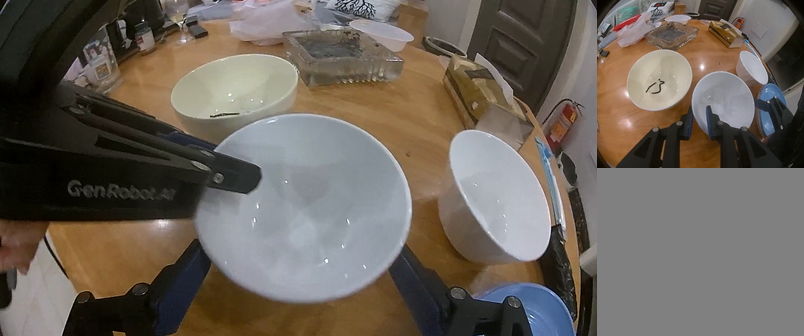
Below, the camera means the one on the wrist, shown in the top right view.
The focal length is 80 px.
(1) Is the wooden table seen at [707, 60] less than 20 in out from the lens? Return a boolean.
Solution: true
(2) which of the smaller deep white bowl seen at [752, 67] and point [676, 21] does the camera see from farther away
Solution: point [676, 21]
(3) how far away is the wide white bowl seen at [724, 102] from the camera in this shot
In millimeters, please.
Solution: 166 mm
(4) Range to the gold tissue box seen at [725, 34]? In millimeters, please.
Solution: 255 mm
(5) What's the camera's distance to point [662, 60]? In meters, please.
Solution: 0.15 m
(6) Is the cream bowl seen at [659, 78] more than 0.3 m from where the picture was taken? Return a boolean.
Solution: false
